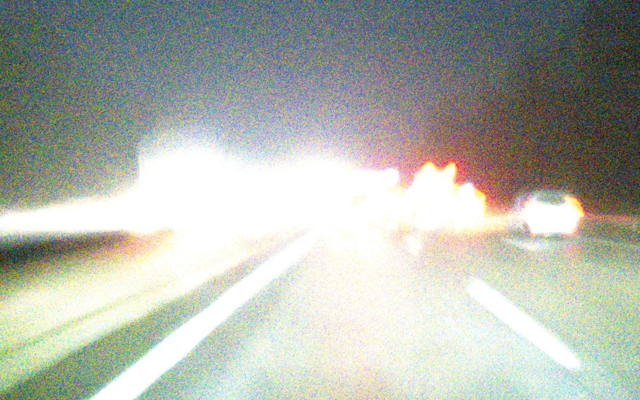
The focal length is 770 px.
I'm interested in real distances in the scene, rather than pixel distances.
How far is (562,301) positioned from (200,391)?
7.31m

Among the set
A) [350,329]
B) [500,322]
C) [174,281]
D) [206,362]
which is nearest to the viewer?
[206,362]

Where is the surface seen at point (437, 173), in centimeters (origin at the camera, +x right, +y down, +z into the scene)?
(1114, -239, 7278)

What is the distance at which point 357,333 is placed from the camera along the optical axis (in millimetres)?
8860

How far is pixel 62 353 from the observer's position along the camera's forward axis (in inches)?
286

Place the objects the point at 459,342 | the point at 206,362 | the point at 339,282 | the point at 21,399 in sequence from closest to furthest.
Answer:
the point at 21,399 → the point at 206,362 → the point at 459,342 → the point at 339,282

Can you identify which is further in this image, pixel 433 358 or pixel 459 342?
pixel 459 342

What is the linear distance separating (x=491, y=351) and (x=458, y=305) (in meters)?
3.67

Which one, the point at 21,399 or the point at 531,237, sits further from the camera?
the point at 531,237

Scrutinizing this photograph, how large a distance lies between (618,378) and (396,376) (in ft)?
6.60

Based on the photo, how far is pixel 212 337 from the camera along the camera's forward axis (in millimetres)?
8831

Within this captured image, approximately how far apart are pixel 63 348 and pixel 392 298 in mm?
6032

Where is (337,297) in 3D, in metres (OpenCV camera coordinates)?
(0.28, 1.48, 12.30)

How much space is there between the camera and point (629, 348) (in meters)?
8.17

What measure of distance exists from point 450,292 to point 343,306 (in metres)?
2.58

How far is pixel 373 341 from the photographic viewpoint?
335 inches

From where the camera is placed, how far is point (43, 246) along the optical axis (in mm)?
12995

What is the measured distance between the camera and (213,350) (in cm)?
802

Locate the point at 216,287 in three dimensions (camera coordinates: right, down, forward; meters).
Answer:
(-1.78, 1.45, 13.51)

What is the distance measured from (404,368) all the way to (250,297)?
18.4 ft

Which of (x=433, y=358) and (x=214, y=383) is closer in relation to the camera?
(x=214, y=383)

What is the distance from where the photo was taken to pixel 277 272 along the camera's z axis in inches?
652

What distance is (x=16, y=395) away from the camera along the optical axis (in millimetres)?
6260
